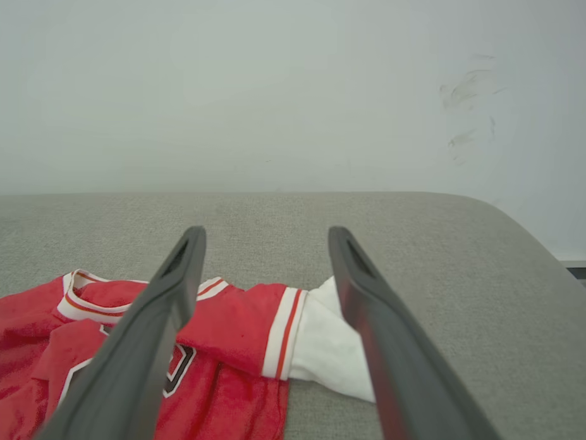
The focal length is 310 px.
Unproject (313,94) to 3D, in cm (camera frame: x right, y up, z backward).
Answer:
(3.6, 22.8, -56.2)

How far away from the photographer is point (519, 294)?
312mm

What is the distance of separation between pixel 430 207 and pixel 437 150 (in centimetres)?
23.7

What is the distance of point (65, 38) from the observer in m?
0.489

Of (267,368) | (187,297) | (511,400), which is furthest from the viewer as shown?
(511,400)

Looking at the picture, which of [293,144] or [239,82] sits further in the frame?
[293,144]

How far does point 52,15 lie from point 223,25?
11.74 inches

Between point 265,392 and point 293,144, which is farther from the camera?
point 293,144

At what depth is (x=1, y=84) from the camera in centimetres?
52.2

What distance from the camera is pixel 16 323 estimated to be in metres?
0.215

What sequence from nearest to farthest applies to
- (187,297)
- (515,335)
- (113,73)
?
(187,297), (515,335), (113,73)

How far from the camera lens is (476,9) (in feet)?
1.646

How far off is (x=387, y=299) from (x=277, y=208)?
0.346 m

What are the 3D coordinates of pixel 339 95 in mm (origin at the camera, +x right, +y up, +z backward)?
(84, 226, -564)

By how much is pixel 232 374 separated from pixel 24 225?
1.210ft

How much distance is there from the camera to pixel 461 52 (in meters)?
0.534

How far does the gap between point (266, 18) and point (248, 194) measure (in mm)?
295

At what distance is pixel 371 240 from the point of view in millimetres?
365

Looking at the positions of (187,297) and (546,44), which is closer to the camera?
(187,297)

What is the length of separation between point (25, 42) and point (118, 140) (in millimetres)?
227

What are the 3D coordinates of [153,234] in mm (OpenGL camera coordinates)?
(-168, -17, -357)

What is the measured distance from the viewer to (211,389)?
0.210 meters

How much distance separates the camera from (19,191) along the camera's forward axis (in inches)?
25.44
